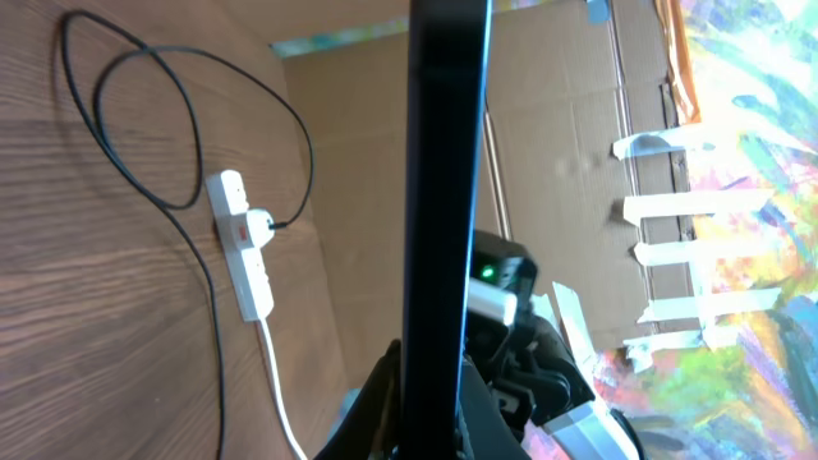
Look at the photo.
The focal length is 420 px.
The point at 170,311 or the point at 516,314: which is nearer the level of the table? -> the point at 170,311
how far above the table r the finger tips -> 27.3cm
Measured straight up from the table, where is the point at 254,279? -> 2.3cm
